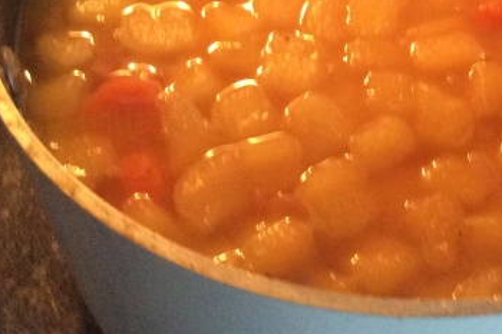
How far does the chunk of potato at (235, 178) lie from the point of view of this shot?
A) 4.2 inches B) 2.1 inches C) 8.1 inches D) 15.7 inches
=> D)
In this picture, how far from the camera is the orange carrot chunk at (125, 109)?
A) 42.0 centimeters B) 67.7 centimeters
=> A)
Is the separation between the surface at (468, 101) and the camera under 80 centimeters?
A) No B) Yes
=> B)
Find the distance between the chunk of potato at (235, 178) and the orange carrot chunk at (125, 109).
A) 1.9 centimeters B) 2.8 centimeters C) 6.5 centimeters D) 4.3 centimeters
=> D)
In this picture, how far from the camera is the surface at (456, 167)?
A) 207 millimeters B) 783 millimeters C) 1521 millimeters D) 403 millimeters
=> D)
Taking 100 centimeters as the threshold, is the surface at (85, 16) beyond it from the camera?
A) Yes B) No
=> B)
